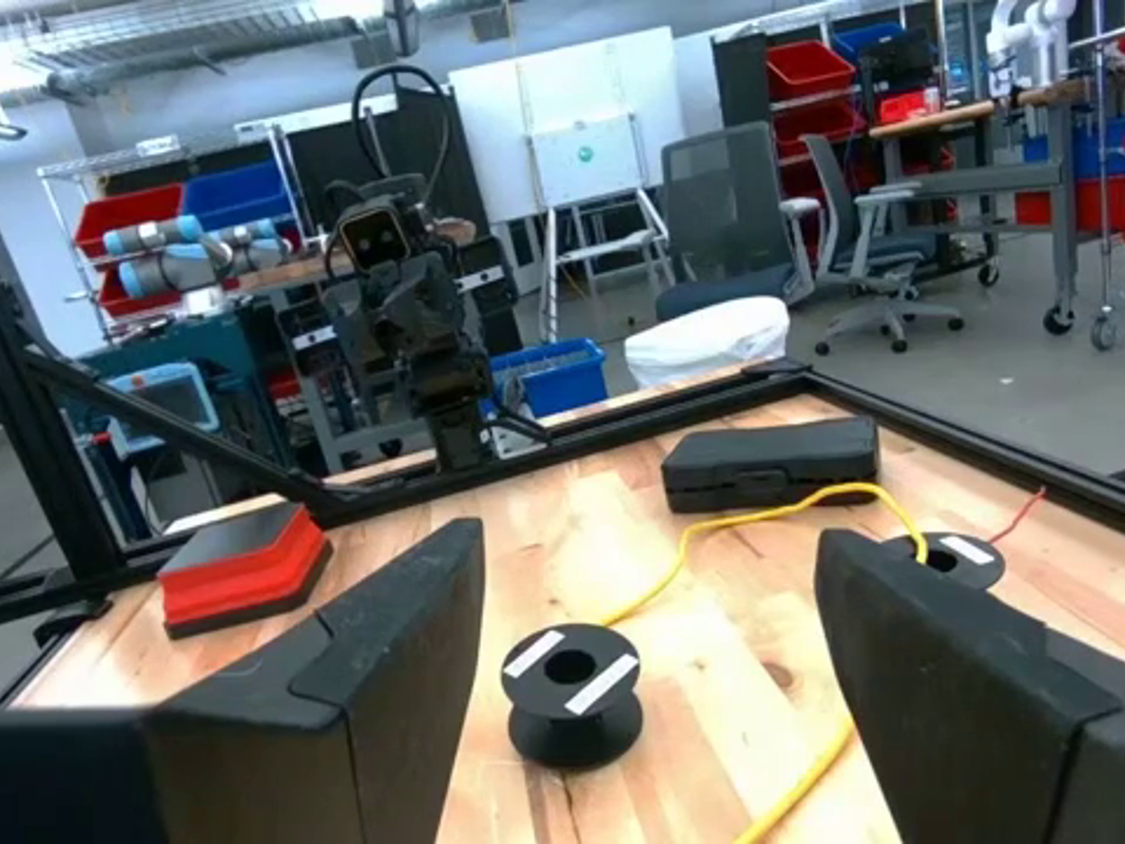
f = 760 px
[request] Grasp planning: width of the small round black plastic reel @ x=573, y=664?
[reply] 0.057 m
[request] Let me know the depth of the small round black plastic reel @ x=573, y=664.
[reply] 0.379 m
